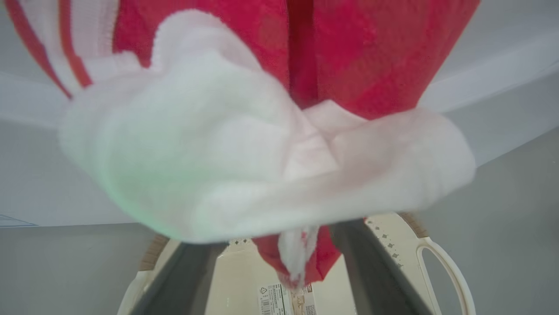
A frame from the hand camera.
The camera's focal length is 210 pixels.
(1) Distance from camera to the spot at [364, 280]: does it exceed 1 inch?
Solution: yes
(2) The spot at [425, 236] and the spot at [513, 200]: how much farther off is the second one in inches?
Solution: 11.4 inches
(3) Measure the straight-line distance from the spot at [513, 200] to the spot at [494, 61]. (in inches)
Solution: 25.6 inches
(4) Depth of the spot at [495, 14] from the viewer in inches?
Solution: 3.8 inches
